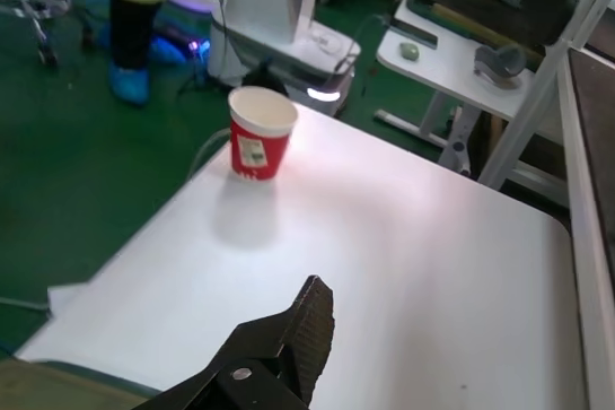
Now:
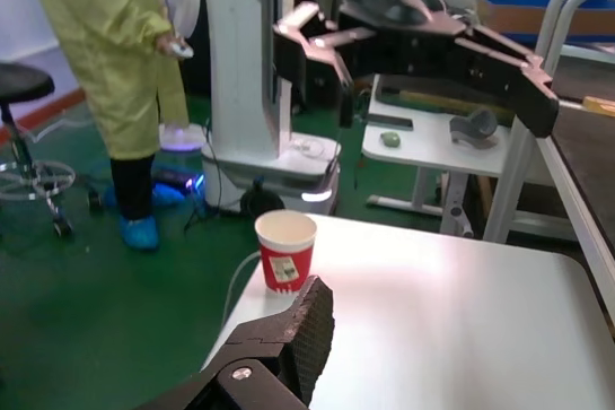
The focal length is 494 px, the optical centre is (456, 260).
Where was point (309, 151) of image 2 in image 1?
[326, 46]
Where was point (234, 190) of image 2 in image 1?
[238, 65]
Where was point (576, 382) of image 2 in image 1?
[526, 347]
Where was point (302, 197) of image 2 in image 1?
[308, 92]
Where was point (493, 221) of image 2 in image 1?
[492, 166]
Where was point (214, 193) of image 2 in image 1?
[216, 63]
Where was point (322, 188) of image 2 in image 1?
[329, 87]
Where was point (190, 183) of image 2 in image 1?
[194, 46]
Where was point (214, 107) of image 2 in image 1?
out of view
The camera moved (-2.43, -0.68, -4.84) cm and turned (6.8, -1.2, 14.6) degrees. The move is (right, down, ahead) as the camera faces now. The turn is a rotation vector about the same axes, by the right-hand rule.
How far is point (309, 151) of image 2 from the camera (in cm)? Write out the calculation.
In image 1: (326, 46)
Lens distortion: small
Corrected for the turn = (326, 46) rotated by (-6.8, 1.2, -14.6) degrees = (301, 149)
Shift in x = 301 - 309 = -8 px, too small to triangulate
Estimated depth ≈ 245.7 cm
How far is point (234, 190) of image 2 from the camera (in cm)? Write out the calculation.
In image 1: (238, 65)
Lens distortion: small
Corrected for the turn = (238, 65) rotated by (-6.8, 1.2, -14.6) degrees = (224, 187)
Shift in x = 224 - 234 = -10 px
Pixels from centre = 224 - 456 = -232 px
Depth = (focal length * move right - pixels from centre * move ahead) / shift = (494 * (-2.43) - (-232) * (-4.84)) / (-10) = (-1200.42 - 1122.88) / (-10) = -2323.3 / (-10) = 232.3 cm
